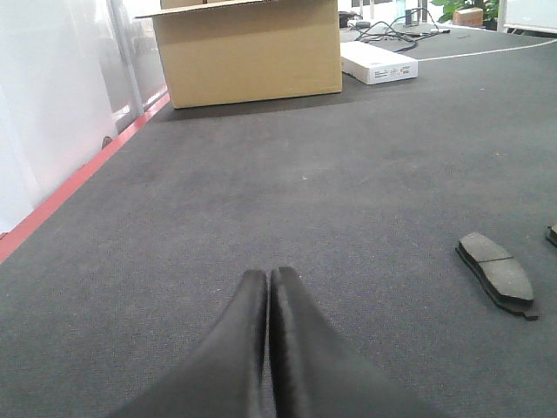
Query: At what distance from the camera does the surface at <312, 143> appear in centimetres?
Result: 77.9 centimetres
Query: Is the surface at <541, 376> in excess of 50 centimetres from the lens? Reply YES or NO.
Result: NO
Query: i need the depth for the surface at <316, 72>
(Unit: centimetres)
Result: 111.0 centimetres
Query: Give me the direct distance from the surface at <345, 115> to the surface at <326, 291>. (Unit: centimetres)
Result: 59.9 centimetres
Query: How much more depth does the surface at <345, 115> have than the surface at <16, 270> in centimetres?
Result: 42.4 centimetres
